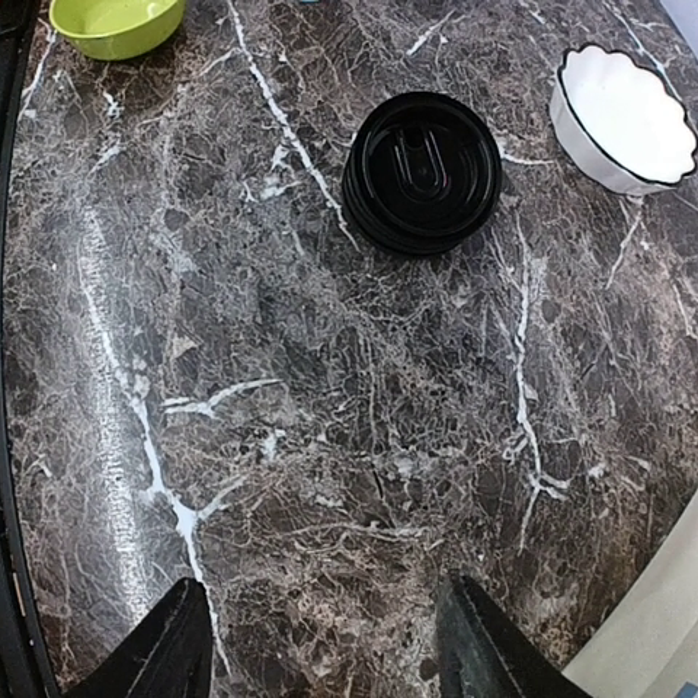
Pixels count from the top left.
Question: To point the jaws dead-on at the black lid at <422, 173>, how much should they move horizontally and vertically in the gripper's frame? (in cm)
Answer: Shift 5.6 cm right and 6.1 cm up.

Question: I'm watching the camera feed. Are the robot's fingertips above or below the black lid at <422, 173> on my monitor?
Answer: The robot's fingertips appear below the black lid at <422, 173> in the image.

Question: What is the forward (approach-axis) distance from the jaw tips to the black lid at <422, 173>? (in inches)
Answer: The black lid at <422, 173> is 9.1 in ahead.

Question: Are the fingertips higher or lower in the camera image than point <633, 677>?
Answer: The fingertips are higher in the camera image.

